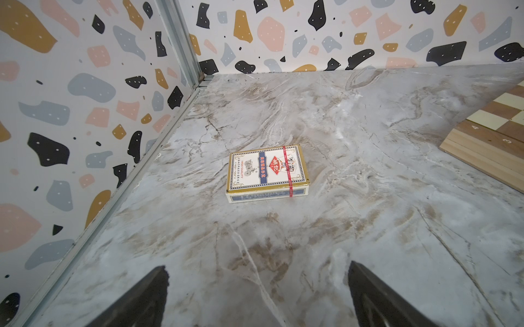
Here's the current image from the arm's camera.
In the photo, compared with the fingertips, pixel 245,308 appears lower.
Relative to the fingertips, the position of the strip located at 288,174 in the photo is higher.
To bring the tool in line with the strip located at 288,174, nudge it right.
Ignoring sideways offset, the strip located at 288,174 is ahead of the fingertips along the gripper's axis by 11.7 cm.
